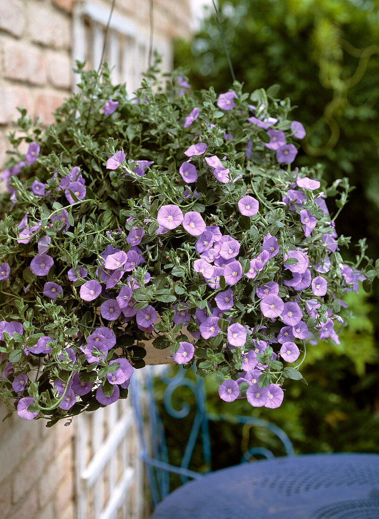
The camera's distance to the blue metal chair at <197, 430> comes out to 2.1 meters.
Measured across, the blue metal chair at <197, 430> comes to 0.4 meters.
